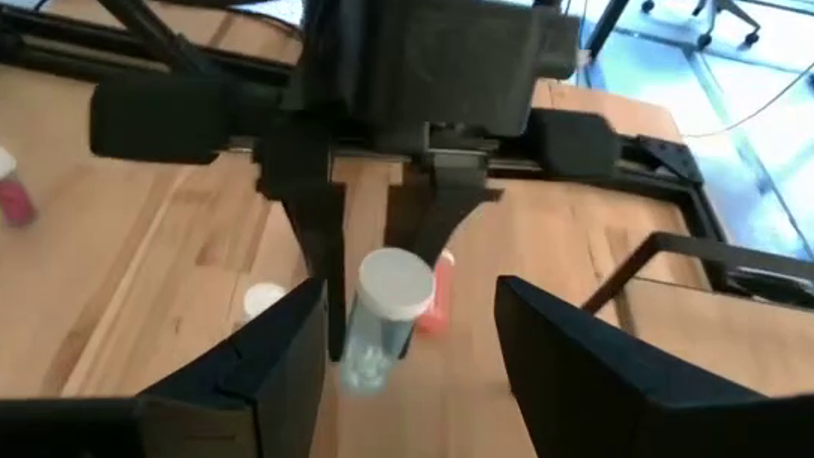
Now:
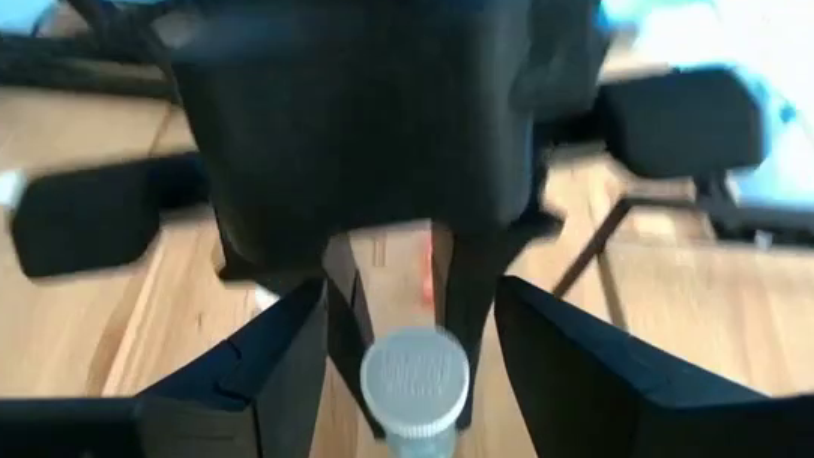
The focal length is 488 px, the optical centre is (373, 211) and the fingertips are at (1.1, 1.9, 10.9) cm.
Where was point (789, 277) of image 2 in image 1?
[803, 333]
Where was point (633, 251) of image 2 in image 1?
[652, 292]
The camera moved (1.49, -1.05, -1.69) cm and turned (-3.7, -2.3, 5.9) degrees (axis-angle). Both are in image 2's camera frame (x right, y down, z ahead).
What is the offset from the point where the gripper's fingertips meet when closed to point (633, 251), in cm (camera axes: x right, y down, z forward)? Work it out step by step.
Match in image 1: (652, 292)
Lens distortion: small
Without the rotation = (652, 292) rotated by (3.7, 2.3, -5.9) degrees = (682, 231)
Shift in x = 682 - 633 = 49 px
Pixels from centre = 682 - 373 = 309 px
Depth = (focal length · move right - pixels from centre · move ahead) / shift = (488 · 1.49 - 309 · (-1.69)) / 49 = (727.12 - (-522.21)) / 49 = 1249.33 / 49 = 25.5 cm
Right of the camera = (x - centre x) · depth / focal length = (633 - 373) · 25.5 / 488 = 13.6 cm
Down from the camera = (y - centre y) · depth / focal length = (251 - 211) · 25.5 / 488 = 2.1 cm
From the fingertips = (right, down, depth) - fingertips = (13.6, 2.1, 25.5) - (1.1, 1.9, 10.9) = (12.5, 0.2, 14.6) cm
Between the fingers? no
